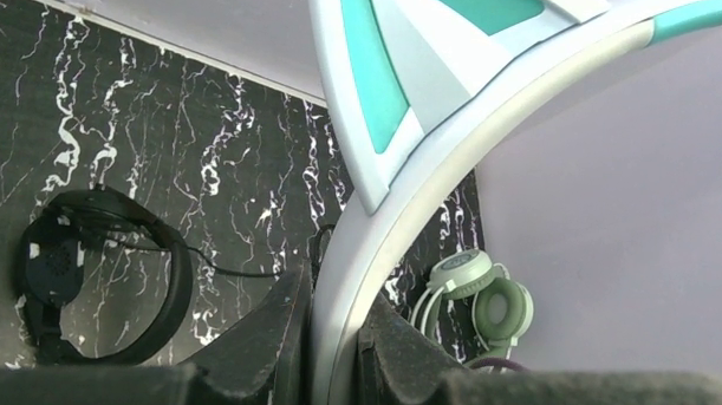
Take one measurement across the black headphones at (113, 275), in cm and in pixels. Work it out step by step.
Real size ≈ 16.3 cm
Edge pixels: (15, 275), (193, 275)
Size in pixels = 193 − 15 = 178 px
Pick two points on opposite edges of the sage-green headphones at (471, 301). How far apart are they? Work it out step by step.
Real size ≈ 17.3 cm
Edge pixels: (429, 282), (527, 327)
Size in pixels = √((527 − 429)² + (327 − 282)²) = 108 px
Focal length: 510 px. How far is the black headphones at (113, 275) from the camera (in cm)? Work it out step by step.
Distance from the camera = focal length × real size ÷ size in pixels = 510 × 16.3 ÷ 178 = 46.7 cm
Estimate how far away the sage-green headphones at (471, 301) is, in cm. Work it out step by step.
Distance from the camera = focal length × real size ÷ size in pixels = 510 × 17.3 ÷ 108 = 81.7 cm
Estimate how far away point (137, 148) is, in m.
0.62
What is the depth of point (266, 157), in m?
0.73
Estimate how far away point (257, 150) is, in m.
0.73
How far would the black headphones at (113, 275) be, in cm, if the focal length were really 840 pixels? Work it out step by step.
Distance from the camera = focal length × real size ÷ size in pixels = 840 × 16.3 ÷ 178 = 76.9 cm
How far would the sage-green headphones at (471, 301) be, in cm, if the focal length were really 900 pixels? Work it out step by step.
Distance from the camera = focal length × real size ÷ size in pixels = 900 × 17.3 ÷ 108 = 144.2 cm
